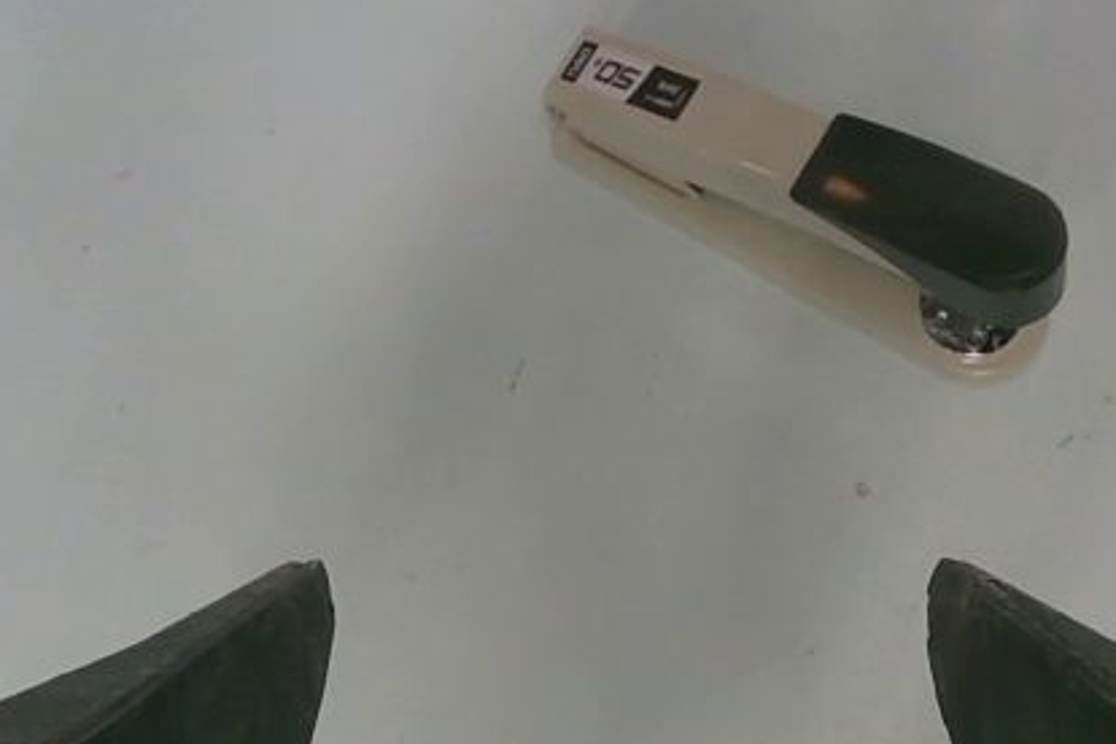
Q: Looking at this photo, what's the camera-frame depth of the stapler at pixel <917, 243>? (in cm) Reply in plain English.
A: I'd estimate 24 cm.
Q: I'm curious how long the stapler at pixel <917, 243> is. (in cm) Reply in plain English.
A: 14 cm end to end.
